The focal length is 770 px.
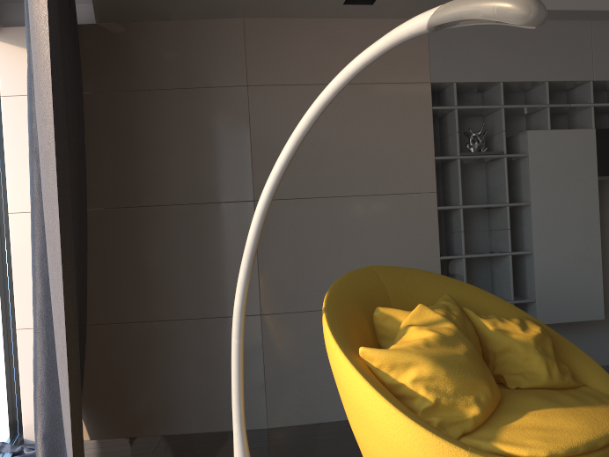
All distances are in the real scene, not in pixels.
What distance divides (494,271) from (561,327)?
0.69 meters

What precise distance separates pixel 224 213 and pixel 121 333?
3.13 ft

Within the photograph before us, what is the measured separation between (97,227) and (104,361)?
81cm

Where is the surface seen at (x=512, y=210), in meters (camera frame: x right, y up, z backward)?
(1.45, 0.13, -5.30)

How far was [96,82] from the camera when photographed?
15.7 feet

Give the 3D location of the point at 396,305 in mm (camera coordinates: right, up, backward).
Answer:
(419, -349, -3499)

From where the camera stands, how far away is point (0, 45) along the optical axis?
4.82 metres

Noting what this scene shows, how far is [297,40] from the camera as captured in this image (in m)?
4.81

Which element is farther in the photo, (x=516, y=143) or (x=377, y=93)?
(x=516, y=143)

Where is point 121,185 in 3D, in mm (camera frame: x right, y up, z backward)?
(-1096, 257, -4783)

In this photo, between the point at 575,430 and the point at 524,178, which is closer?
the point at 575,430

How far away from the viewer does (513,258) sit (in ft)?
17.5

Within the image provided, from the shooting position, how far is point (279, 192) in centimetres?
477

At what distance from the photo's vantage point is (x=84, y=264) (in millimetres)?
4462

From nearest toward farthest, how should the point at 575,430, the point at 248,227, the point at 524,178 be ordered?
the point at 575,430 < the point at 248,227 < the point at 524,178

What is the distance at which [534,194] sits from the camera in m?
4.99

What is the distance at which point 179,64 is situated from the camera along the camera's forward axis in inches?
188

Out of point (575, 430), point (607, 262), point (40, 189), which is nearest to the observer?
point (575, 430)

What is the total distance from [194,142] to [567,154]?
2416mm

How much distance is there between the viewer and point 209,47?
4.78 m

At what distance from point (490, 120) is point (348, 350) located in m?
2.87

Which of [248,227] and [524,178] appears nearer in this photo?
[248,227]

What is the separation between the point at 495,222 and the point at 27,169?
2982 millimetres
